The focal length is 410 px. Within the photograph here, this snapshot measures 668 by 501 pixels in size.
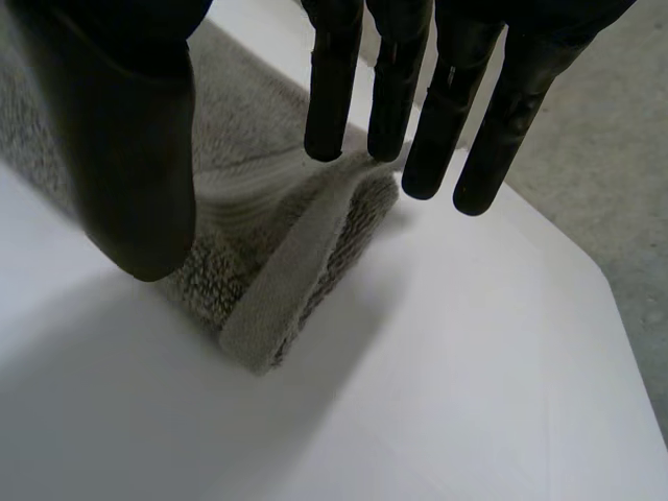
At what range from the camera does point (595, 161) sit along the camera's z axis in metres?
0.548

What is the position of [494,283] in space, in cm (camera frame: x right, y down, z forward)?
(16.4, 3.6, 41.0)

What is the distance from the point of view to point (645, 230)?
1.797ft

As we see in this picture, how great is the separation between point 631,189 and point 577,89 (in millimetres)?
151

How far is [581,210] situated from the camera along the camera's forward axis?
0.576 m

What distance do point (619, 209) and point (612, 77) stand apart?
0.171 m

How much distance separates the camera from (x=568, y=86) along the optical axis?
53.2 centimetres

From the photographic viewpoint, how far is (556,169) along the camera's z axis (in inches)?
22.57

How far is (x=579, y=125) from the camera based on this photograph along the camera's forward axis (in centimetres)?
54.2

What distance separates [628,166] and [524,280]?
0.242 m

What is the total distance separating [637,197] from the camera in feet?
1.771

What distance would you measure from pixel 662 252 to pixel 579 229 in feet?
0.333

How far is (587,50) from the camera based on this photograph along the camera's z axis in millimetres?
510

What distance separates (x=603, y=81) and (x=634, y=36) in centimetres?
5.4

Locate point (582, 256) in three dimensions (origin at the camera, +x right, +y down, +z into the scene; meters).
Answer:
(0.368, 0.013, 0.595)

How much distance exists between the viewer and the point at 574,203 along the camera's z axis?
0.577 metres

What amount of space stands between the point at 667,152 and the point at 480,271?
32.4 centimetres

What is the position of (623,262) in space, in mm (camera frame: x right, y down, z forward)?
(413, 22, 574)
